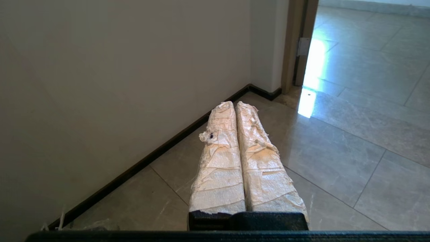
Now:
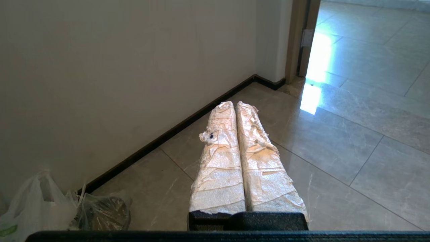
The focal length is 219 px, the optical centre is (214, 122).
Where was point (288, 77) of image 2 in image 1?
[284, 87]
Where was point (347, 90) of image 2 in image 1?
[345, 100]
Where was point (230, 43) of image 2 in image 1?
[223, 53]
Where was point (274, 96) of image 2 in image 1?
[271, 107]
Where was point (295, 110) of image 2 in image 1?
[293, 123]
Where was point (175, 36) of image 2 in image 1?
[163, 48]
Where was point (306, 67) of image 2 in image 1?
[302, 75]
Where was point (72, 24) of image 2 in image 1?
[45, 39]
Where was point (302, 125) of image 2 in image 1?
[301, 139]
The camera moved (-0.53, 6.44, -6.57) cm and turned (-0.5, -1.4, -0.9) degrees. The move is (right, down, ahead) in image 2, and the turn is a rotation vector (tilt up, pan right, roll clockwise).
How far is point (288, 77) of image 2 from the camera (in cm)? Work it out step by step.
Same point in image 1: (284, 87)
Lens distortion: small
Without the rotation = (284, 87) rotated by (0.5, 1.4, 0.9) degrees = (291, 86)
Disparity in y = 86 - 77 = 9 px, too small to triangulate
Depth by eye: about 135.7 cm
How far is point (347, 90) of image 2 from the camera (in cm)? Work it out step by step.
Same point in image 1: (345, 100)
Lens distortion: small
Without the rotation = (345, 100) rotated by (0.5, 1.4, 0.9) degrees = (353, 100)
Disparity in y = 100 - 90 = 10 px
Pixels from centre = 100 - 122 = -22 px
Depth = (focal length * move down - pixels from centre * move ahead) / disparity = (219 * 6.44 - (-22) * (-6.57)) / 10 = (1410.36 - 144.54) / 10 = 1265.82 / 10 = 126.6 cm
